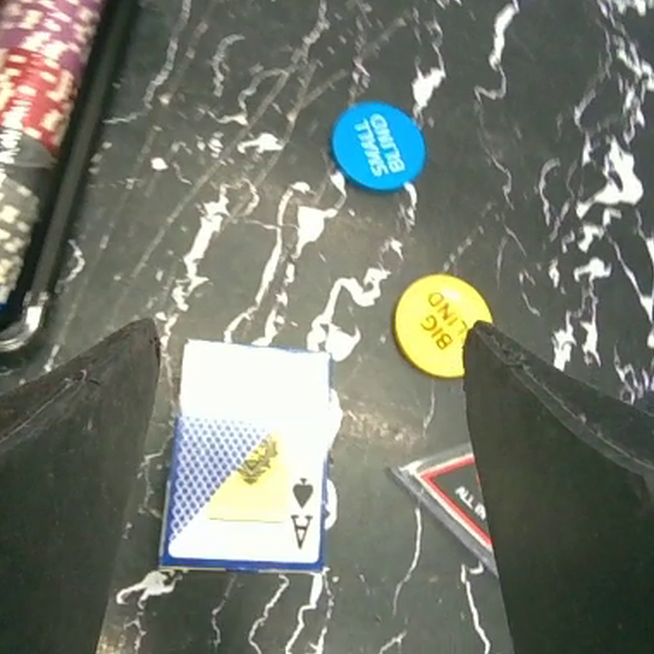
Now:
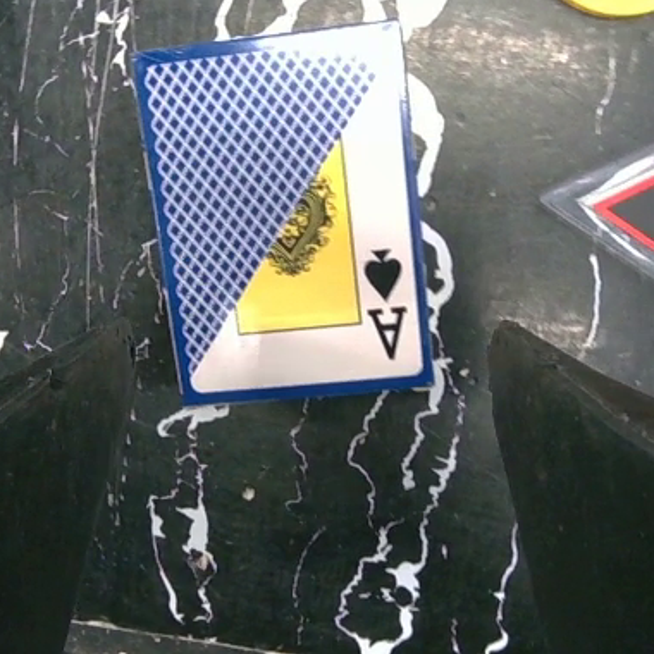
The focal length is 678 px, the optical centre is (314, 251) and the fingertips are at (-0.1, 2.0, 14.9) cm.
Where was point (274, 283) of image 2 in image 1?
[237, 487]
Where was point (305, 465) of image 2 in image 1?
[218, 640]
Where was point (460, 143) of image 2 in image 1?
[350, 428]
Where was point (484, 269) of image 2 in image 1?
[355, 507]
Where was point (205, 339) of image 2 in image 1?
[186, 519]
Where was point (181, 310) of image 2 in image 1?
[175, 496]
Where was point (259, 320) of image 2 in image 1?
[222, 511]
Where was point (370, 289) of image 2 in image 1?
[294, 501]
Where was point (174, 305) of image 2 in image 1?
[172, 492]
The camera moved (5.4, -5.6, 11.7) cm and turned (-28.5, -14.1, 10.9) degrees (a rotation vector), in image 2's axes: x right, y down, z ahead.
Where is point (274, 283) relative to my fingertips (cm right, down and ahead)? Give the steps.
Same point in image 1: (237, 487)
Lens distortion: small
Corrected for the turn = (237, 487) rotated by (28.5, 14.1, -10.9) degrees = (419, 134)
Shift in y = 134 - 283 = -149 px
Pixels from centre = 134 - 251 = -117 px
Depth = (focal length · move down - pixels from centre · move ahead) / shift = (678 · (-5.6) - (-117) · 11.7) / (-149) = (-3796.8 - (-1368.9)) / (-149) = -2427.9 / (-149) = 16.3 cm
Right of the camera = (x - centre x) · depth / focal length = (274 - 314) · 16.3 / 678 = -1.0 cm
Down from the camera = (y - centre y) · depth / focal length = (283 - 251) · 16.3 / 678 = 0.8 cm
From the fingertips = (right, down, depth) - fingertips = (-1.0, 0.8, 16.3) - (-0.1, 2.0, 14.9) = (-0.9, -1.2, 1.4) cm
Between the fingers? no
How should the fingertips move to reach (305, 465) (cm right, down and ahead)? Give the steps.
Same point in image 1: (218, 640)
Lens distortion: small
Corrected for the turn = (218, 640) rotated by (28.5, 14.1, -10.9) degrees = (425, 263)
Shift in y = 263 - 465 = -202 px
Pixels from centre = 263 - 251 = 12 px
Depth = (focal length · move down - pixels from centre · move ahead) / shift = (678 · (-5.6) - 12 · 11.7) / (-202) = (-3796.8 - 140.4) / (-202) = -3937.2 / (-202) = 19.5 cm
Right of the camera = (x - centre x) · depth / focal length = (305 - 314) · 19.5 / 678 = -0.3 cm
Down from the camera = (y - centre y) · depth / focal length = (465 - 251) · 19.5 / 678 = 6.2 cm
From the fingertips = (right, down, depth) - fingertips = (-0.3, 6.2, 19.5) - (-0.1, 2.0, 14.9) = (-0.2, 4.2, 4.6) cm
Between the fingers? no
